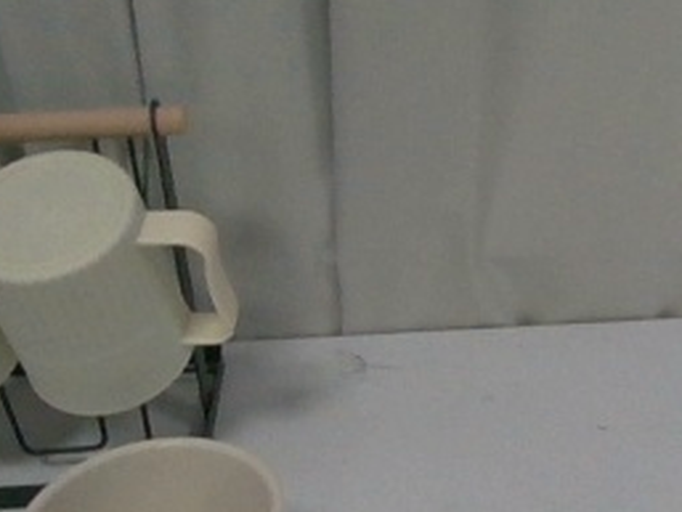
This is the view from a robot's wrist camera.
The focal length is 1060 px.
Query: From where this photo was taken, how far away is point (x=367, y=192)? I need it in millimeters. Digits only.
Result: 583
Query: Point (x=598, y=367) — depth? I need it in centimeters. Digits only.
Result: 60.1
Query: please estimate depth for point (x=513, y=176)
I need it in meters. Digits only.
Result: 0.578
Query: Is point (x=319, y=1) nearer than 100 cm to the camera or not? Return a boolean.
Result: True
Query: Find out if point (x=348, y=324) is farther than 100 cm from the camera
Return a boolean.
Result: False
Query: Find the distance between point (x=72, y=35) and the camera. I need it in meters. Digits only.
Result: 0.532
